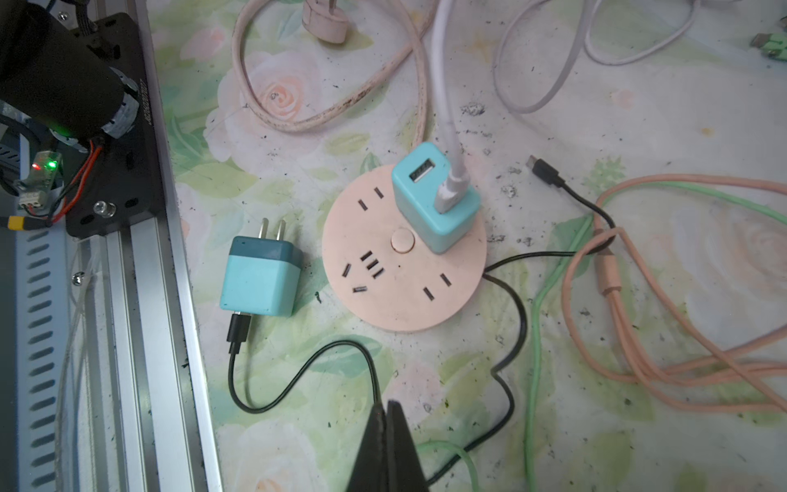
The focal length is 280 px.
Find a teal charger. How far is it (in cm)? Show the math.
Position in the image: (263, 262)
Edge pixels: (228, 260), (299, 273)
Size in the image = sqrt((299 - 228)^2 + (273 - 260)^2) = 72 px
Actual size: about 4.4 cm
Depth = focal length * actual size / size in the image = 280 * 4.4 / 72 = 17.1 cm
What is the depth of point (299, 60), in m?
0.241
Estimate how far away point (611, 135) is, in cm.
20.6
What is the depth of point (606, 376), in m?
0.165
